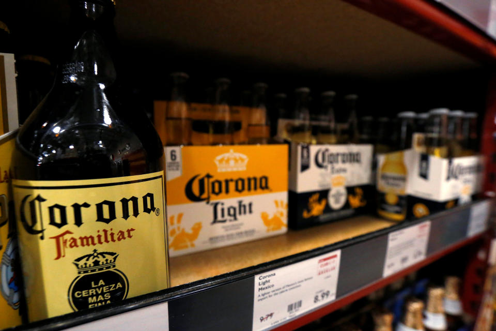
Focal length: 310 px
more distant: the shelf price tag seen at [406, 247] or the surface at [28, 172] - The shelf price tag seen at [406, 247].
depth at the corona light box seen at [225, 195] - 42.9 cm.
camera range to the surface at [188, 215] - 40.9 cm.
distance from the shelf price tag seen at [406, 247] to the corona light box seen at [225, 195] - 26.8 cm.
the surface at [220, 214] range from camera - 43.0 cm.
